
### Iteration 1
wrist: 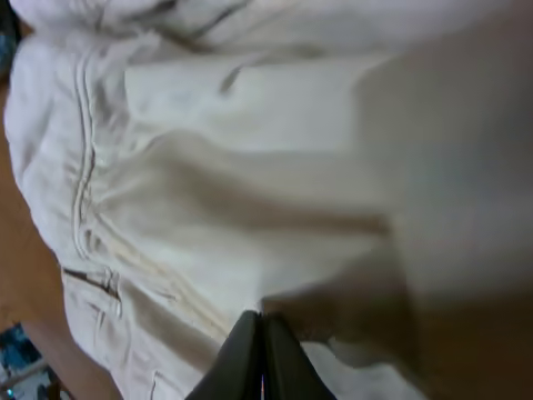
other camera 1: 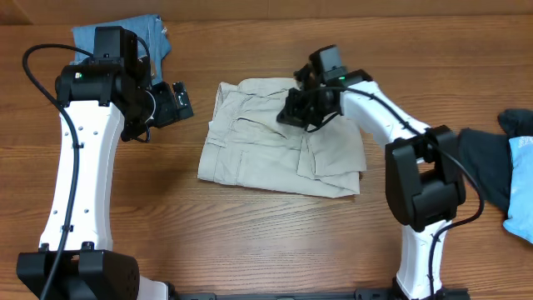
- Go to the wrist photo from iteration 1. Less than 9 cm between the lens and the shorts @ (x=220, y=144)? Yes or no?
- No
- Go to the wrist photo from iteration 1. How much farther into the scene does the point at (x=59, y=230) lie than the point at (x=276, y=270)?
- 7.0 cm

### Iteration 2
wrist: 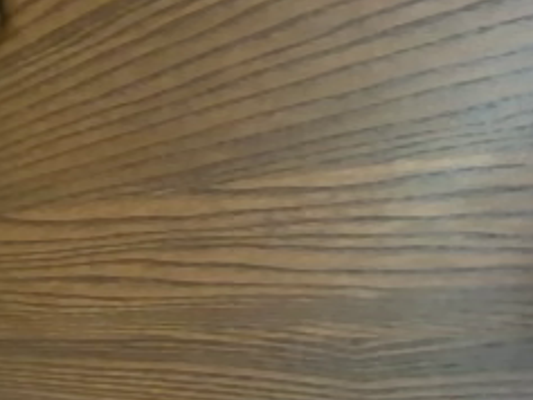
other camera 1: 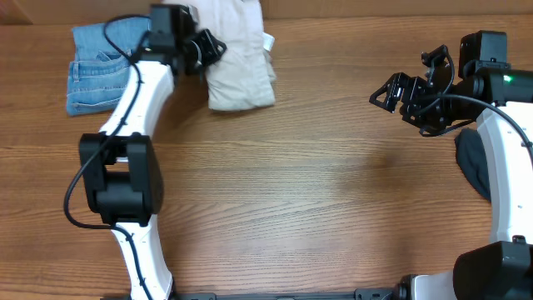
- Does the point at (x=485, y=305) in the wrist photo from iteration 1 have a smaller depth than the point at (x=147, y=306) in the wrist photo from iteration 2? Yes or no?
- Yes
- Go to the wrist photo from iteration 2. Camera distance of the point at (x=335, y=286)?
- 32.2 cm
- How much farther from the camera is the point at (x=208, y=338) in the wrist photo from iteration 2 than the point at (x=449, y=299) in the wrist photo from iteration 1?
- 26.7 cm
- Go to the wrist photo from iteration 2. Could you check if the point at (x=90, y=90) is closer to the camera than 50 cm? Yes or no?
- Yes
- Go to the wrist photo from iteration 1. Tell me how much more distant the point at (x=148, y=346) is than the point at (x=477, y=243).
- 10.1 cm
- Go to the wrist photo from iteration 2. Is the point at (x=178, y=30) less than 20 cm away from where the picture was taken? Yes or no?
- No
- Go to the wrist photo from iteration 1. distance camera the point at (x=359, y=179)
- 8.9 cm
